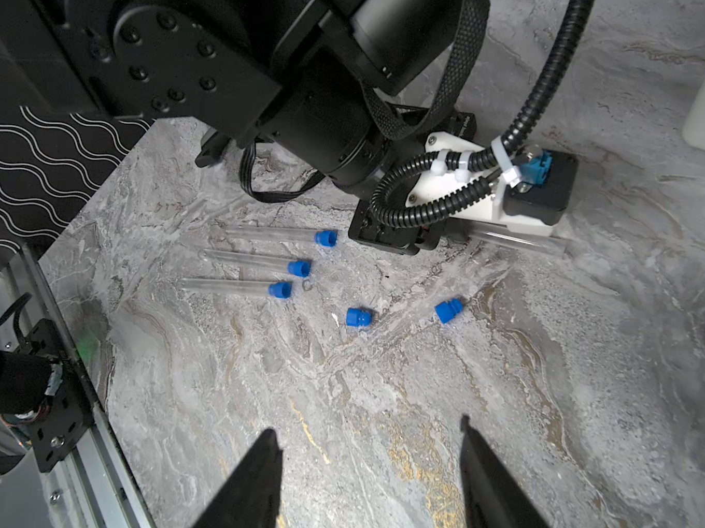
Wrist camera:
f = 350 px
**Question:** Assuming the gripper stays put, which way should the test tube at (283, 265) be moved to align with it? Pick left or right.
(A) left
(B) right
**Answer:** B

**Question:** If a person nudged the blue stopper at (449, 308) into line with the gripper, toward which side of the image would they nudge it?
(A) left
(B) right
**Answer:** A

